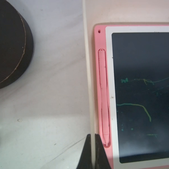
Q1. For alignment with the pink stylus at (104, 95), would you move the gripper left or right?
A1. Right

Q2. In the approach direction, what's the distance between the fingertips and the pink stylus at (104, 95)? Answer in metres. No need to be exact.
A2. 0.04 metres

